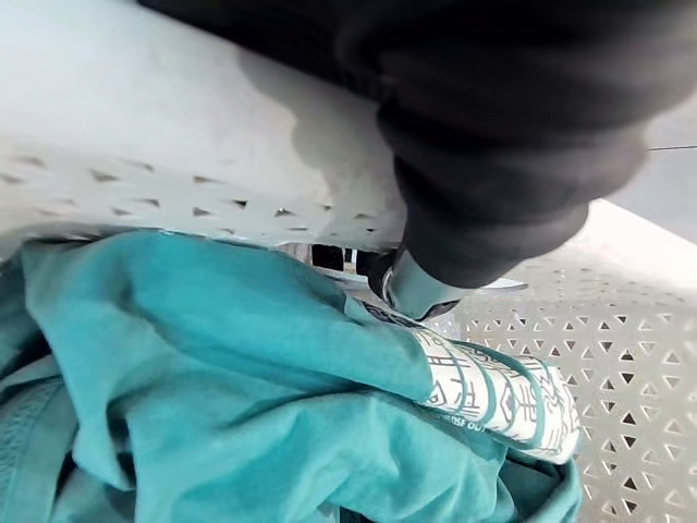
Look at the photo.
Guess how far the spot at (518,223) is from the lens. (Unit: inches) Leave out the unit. 3.0
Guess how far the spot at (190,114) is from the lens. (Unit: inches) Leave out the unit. 2.9
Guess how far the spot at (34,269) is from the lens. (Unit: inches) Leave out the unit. 4.1
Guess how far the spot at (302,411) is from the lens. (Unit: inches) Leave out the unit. 4.1
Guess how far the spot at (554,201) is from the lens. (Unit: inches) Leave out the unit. 2.8
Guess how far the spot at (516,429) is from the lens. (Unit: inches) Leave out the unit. 5.9
